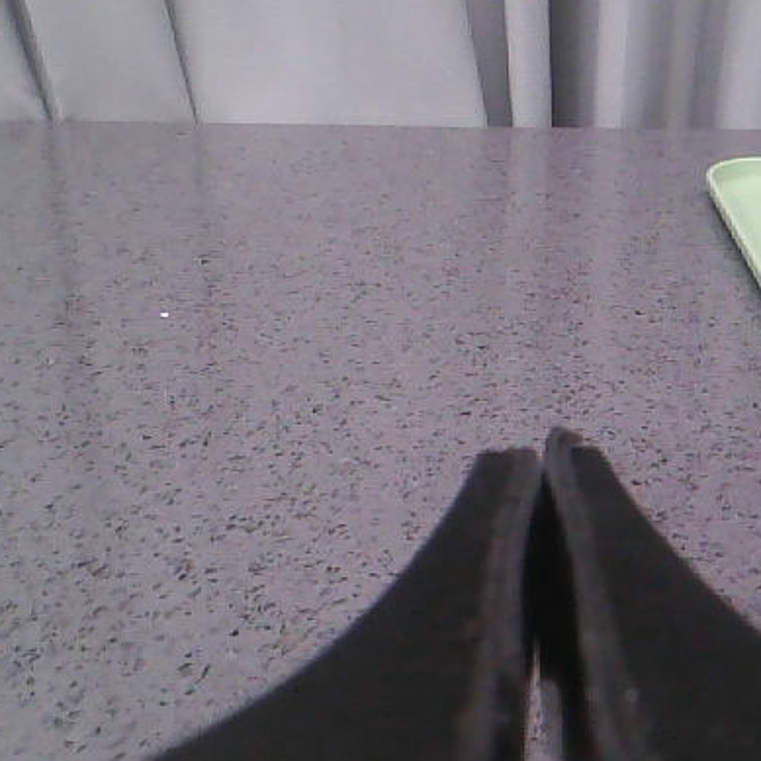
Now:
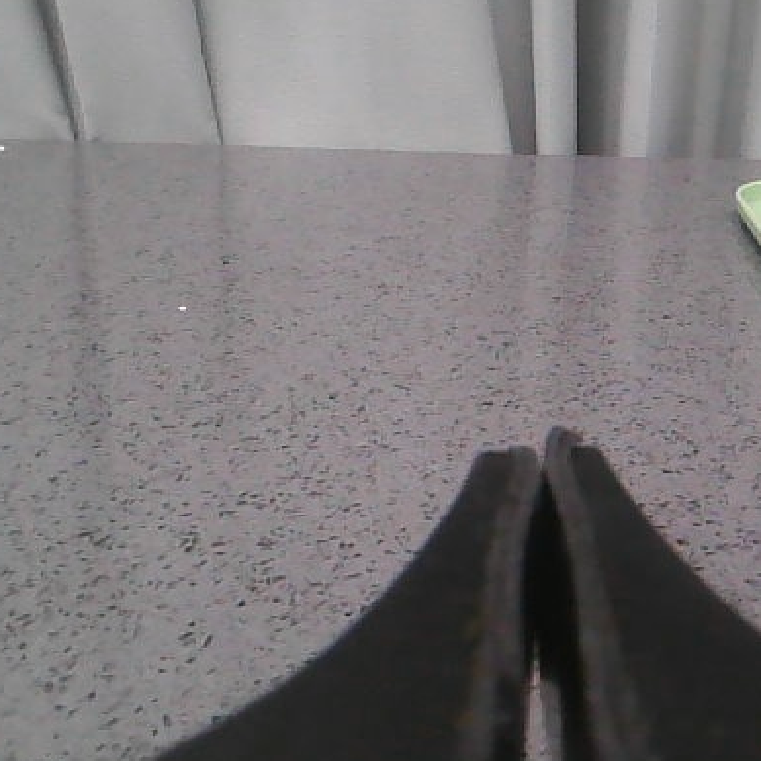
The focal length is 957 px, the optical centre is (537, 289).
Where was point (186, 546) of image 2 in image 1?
[180, 574]
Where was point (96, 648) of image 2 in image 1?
[100, 682]
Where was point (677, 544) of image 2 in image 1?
hidden
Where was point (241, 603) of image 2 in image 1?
[235, 632]
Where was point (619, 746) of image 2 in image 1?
on the gripper
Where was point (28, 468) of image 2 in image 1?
[24, 495]
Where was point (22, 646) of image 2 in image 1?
[30, 682]
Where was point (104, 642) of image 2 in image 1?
[107, 676]
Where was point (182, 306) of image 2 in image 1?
[165, 311]
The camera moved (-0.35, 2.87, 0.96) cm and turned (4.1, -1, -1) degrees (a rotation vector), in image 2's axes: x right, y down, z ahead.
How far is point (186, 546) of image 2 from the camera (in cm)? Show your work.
Match in image 1: (180, 574)
Lens distortion: small
Without the rotation = (180, 574) rotated by (-4.1, 1, 1) degrees = (185, 642)
Shift in y = 642 - 546 = 96 px
Pixels from centre = 642 - 289 = 353 px
Depth = (focal length * move down - pixels from centre * move ahead) / shift = (957 * 2.87 - 353 * 0.96) / 96 = (2746.59 - 338.88) / 96 = 2407.71 / 96 = 25.1 cm
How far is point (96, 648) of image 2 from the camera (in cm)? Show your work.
Match in image 1: (100, 682)
Lens distortion: small
Without the rotation = (100, 682) rotated by (-4.1, 1, 1) degrees = (99, 753)
Shift in y = 753 - 648 = 105 px
Pixels from centre = 753 - 289 = 464 px
Depth = (focal length * move down - pixels from centre * move ahead) / shift = (957 * 2.87 - 464 * 0.96) / 105 = (2746.59 - 445.44) / 105 = 2301.15 / 105 = 21.9 cm
